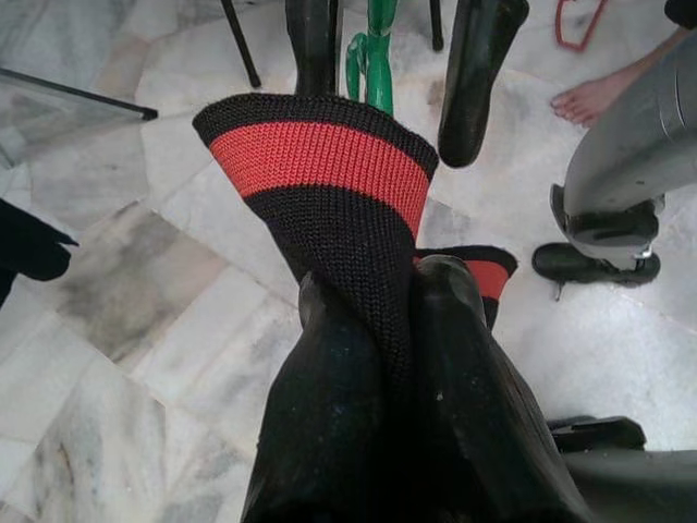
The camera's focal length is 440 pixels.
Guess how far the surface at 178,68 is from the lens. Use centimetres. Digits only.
101.1

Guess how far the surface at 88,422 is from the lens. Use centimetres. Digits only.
85.5

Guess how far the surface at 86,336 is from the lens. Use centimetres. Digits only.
90.1

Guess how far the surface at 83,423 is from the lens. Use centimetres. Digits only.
85.7

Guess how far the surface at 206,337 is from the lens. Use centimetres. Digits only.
84.0

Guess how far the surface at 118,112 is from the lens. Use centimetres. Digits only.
101.5

